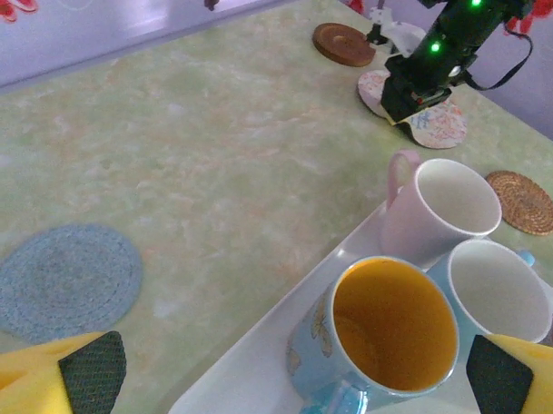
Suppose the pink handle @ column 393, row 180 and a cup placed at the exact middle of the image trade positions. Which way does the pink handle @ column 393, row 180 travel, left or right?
left

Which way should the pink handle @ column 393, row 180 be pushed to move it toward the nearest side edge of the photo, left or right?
right

